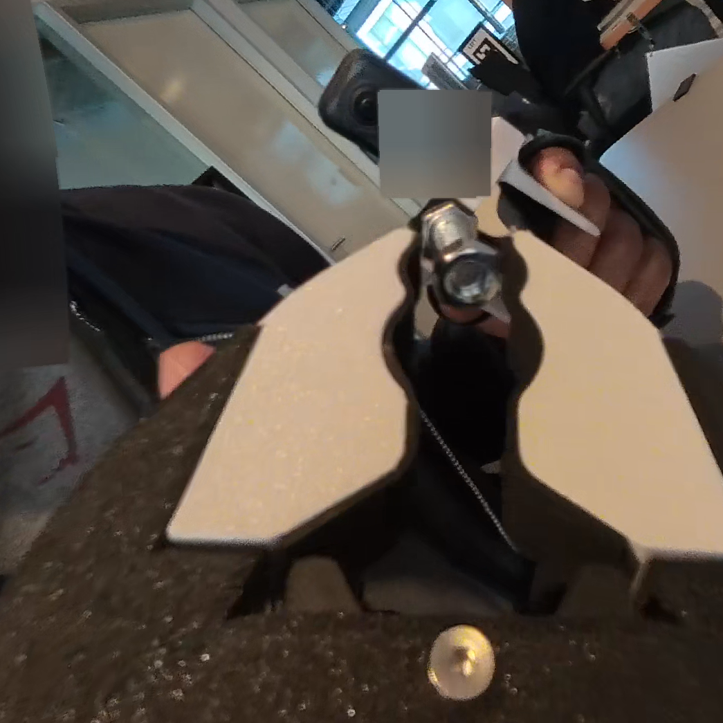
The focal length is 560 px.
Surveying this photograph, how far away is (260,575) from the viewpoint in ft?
0.23

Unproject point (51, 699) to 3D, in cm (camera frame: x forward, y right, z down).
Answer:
(6.1, -2.6, 2.9)

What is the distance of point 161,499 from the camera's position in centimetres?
7.6

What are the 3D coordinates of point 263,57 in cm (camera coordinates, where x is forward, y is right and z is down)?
(307.4, -55.2, -176.4)

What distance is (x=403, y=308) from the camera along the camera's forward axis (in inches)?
3.92

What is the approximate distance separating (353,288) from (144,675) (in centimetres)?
6.5

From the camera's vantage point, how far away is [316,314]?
101 millimetres

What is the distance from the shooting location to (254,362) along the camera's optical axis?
92 millimetres

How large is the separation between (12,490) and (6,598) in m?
0.18

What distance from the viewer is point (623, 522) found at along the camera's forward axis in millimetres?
66

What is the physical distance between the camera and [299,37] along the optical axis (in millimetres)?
3636

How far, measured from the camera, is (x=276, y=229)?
42.1 cm

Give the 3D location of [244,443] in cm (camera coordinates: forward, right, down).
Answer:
(8.0, -1.4, 0.9)

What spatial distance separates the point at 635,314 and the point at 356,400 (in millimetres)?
52

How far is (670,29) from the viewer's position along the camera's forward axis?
1464 mm

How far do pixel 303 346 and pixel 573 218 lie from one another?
12.8 centimetres
